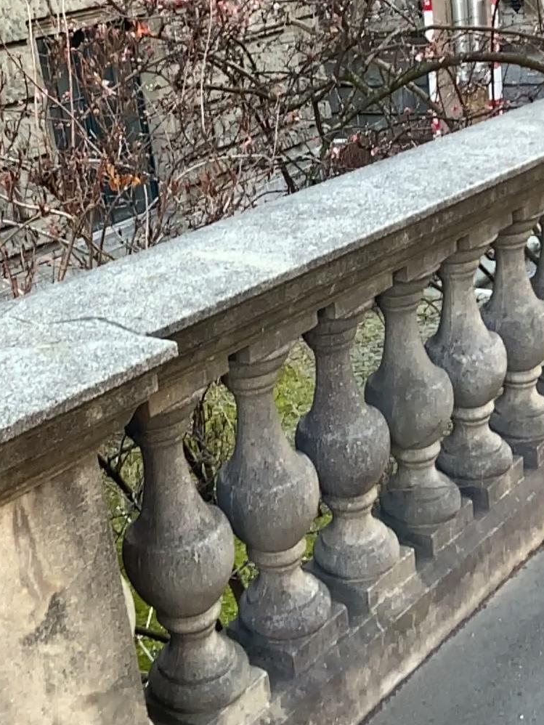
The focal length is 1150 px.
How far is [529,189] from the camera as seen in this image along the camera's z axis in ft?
8.72

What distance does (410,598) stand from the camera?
261cm

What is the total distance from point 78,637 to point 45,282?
0.62 m

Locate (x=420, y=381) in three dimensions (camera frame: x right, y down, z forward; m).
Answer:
(0.33, 0.04, 2.54)

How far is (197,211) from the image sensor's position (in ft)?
8.55

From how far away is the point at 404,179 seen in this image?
2.43m

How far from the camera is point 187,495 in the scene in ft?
6.73

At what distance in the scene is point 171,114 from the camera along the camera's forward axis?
8.38ft

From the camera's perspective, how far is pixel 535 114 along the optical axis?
2.91 meters

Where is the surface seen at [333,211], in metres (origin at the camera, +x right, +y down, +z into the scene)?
(0.12, -0.29, 2.19)

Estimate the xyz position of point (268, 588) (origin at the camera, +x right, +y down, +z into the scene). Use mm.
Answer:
(-7, 446, 2354)

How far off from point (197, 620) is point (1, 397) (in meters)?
0.80

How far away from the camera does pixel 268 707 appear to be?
7.43 ft

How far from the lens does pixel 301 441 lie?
7.74 feet
